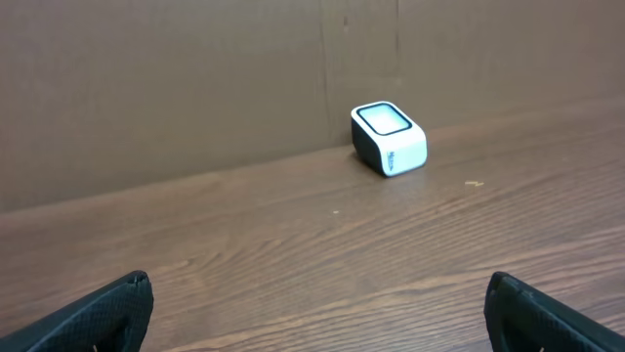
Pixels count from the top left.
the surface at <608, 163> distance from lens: 476 millimeters.
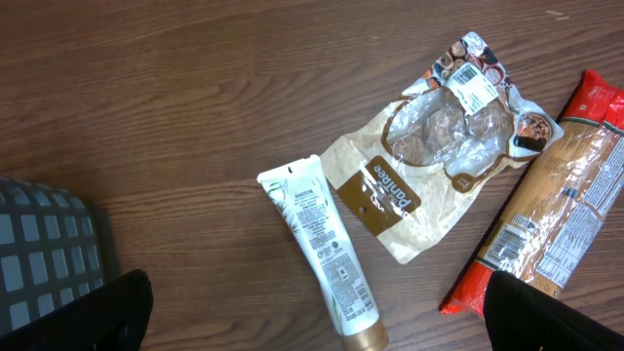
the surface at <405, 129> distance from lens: 343 millimeters.
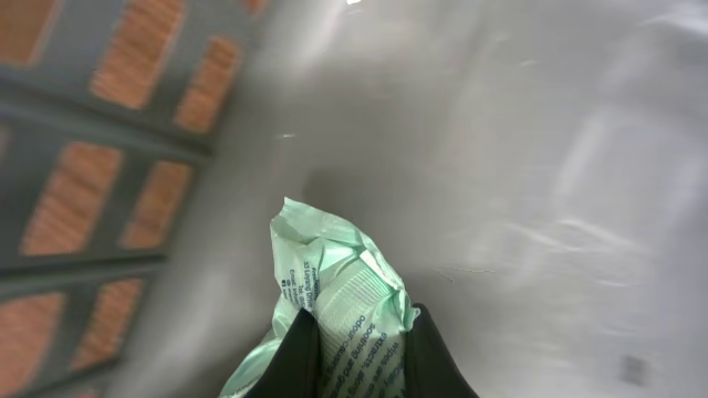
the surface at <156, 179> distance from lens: 99 millimeters.
